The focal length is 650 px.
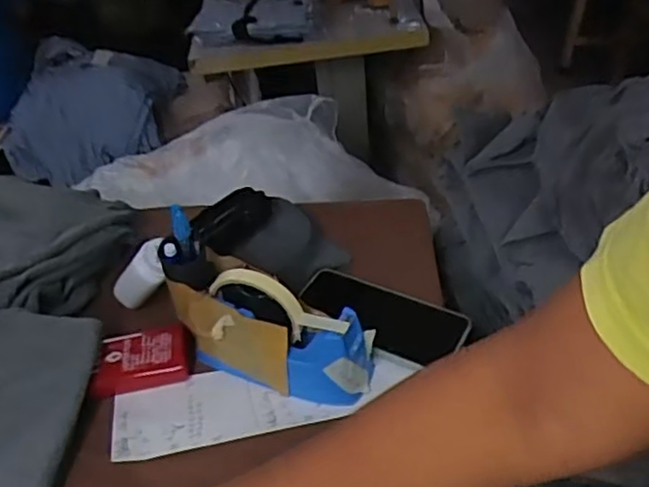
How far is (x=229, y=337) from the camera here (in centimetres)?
57.1

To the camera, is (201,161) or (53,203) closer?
(53,203)

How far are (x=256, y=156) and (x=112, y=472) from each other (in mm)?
508

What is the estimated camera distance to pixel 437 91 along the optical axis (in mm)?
1385

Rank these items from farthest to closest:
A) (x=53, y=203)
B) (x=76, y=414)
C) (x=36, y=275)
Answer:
(x=53, y=203), (x=36, y=275), (x=76, y=414)

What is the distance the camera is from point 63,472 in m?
0.529

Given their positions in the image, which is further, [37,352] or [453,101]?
[453,101]

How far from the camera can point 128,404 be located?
57.9cm

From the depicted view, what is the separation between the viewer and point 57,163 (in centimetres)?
189.1

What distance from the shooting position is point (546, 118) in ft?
2.473

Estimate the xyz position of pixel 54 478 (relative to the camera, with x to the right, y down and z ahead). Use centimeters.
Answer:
(-21.5, 18.7, 51.1)

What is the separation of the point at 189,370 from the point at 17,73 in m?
1.448

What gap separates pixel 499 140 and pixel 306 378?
15.82 inches

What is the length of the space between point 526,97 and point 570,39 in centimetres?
130.1

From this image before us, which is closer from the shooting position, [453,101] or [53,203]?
[53,203]

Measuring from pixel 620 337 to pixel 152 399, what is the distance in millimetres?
428

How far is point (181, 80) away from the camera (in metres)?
2.023

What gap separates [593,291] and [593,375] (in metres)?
0.042

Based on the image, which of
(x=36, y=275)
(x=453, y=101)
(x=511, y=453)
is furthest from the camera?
(x=453, y=101)

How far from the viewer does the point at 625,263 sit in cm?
27.9

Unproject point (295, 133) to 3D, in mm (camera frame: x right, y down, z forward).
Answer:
(-47, -174, 1032)

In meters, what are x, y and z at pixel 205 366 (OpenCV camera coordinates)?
(-0.113, 0.117, 0.612)

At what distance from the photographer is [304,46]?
1.421 metres
